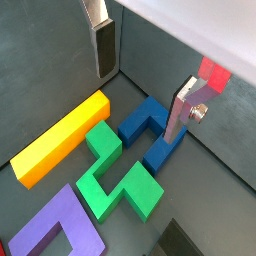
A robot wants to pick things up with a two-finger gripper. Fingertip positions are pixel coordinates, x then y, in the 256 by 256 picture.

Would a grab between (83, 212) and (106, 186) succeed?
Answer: No

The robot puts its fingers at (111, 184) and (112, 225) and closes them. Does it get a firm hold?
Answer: Yes

